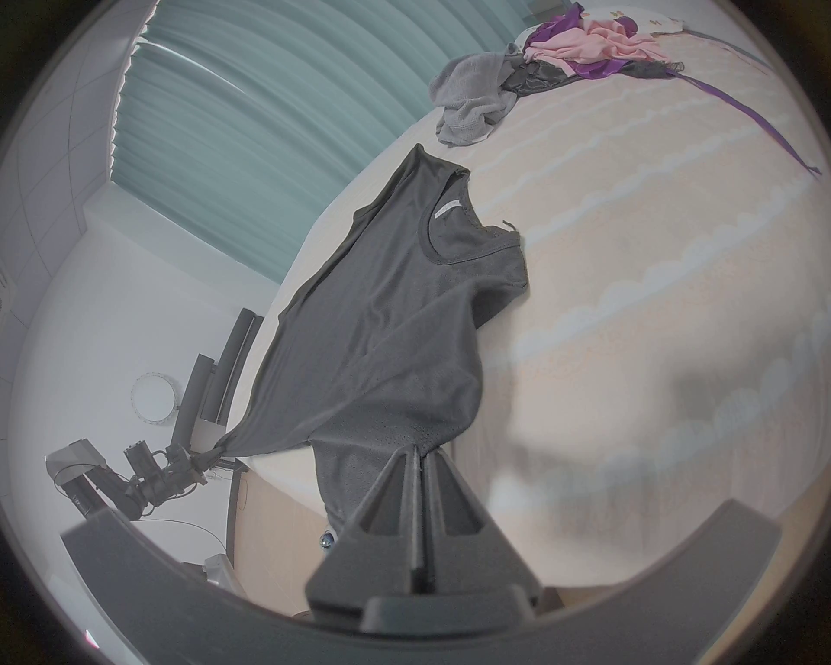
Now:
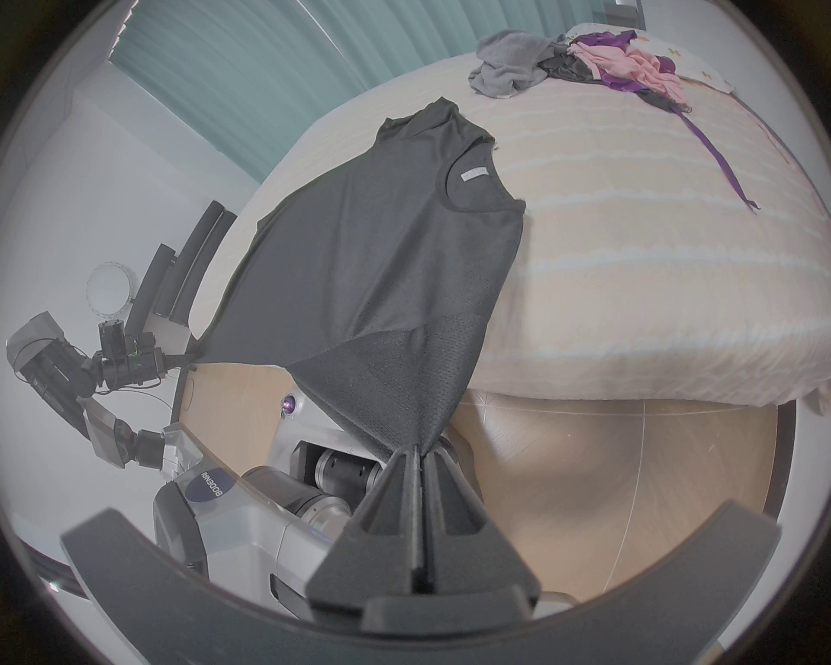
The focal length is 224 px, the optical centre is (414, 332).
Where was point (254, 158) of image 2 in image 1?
[272, 264]
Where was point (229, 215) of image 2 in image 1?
[259, 319]
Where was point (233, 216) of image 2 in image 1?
[261, 318]
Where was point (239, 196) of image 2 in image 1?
[264, 300]
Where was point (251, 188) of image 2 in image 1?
[273, 289]
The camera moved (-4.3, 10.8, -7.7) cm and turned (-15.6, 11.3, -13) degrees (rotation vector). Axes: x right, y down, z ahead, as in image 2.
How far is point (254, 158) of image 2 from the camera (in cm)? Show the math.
Match in image 1: (272, 264)
Lens distortion: too large to triangulate
Depth ≈ 165.8 cm
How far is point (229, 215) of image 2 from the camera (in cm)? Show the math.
Match in image 1: (259, 319)
Lens distortion: too large to triangulate
Depth ≈ 168.3 cm
